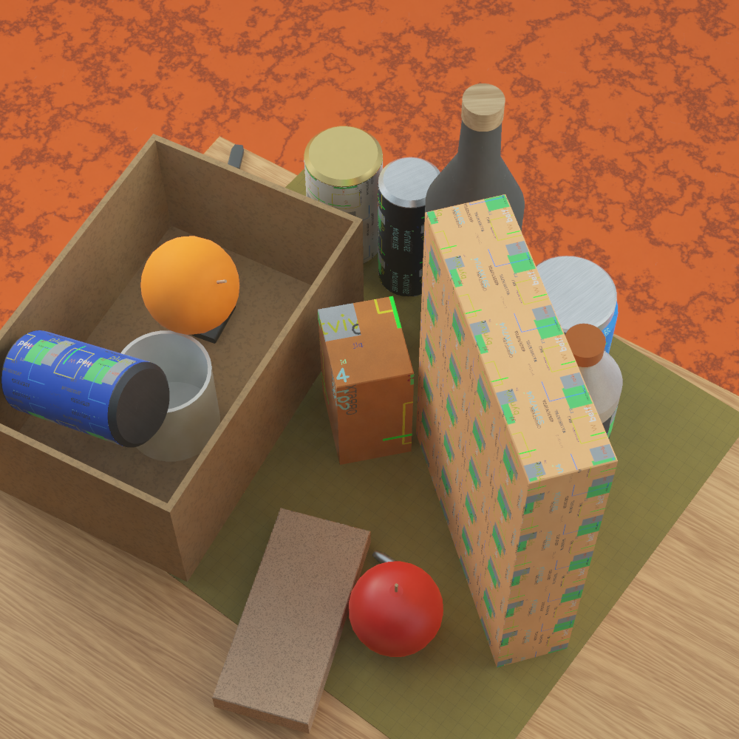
**Question:** Is the can seen at [346, 176] more remote from the camera than the box seen at [508, 430]? Reply YES or NO.
**Answer:** YES

**Question:** Estimate depth: point [335, 222]. Tell me briefly.
**Answer:** 1.26 m from the camera.

**Question:** Straight-line distance, the can seen at [346, 176] to the box seen at [508, 430]? Tell me briefly.
**Answer:** Best guess: 0.40 m.

**Question:** distance between point [99, 287] and point [339, 291]? Answer in a sentence.
**Answer:** I get 0.21 m.

**Question:** Let me check the distance from point [335, 222] to point [31, 539]. Tell me briefly.
**Answer:** About 0.36 m, straight-line.

**Question:** In this picture, how far from the camera is point [67, 312]? Answer in a sentence.
**Answer:** It's 1.27 m away.

**Question:** Depth estimate for point [31, 539], please. Tell me briefly.
**Answer:** About 1.23 m from the camera.

**Question:** If I drew a straight line from point [445, 380] to point [462, 441], how long would it be? Tell me briefly.
**Answer:** Approximately 0.05 m.

